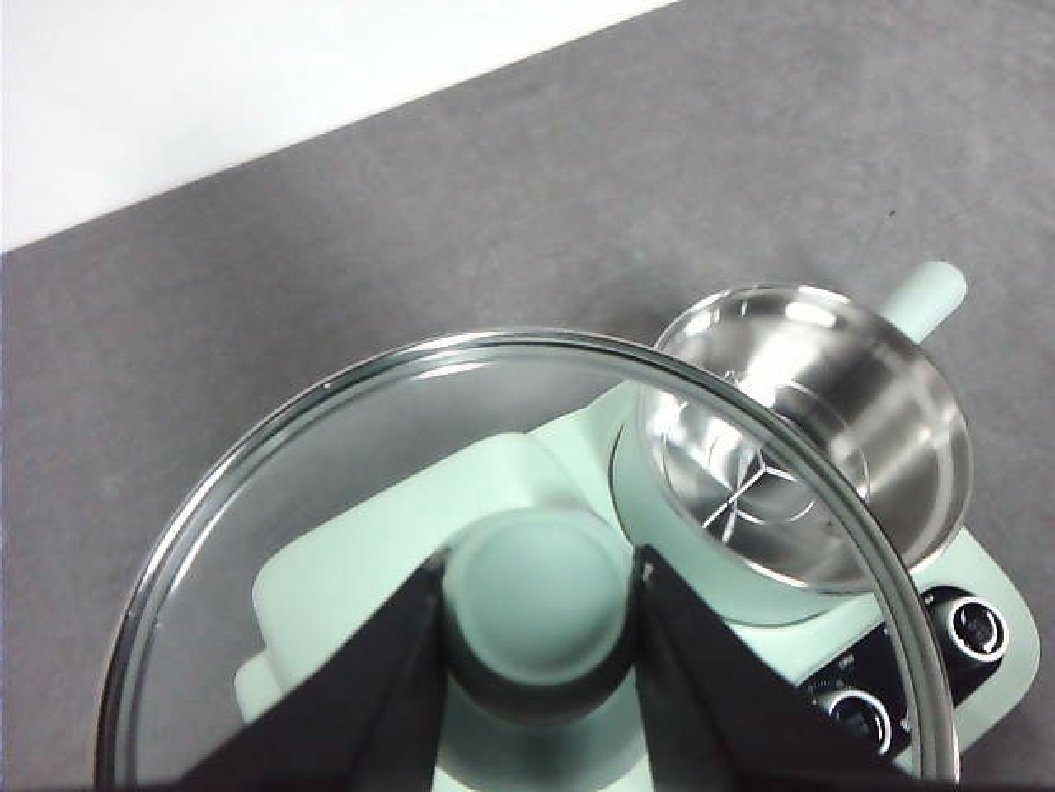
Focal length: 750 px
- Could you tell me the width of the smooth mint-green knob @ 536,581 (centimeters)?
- About 2.6 cm
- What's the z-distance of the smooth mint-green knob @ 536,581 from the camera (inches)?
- About 4.4 in
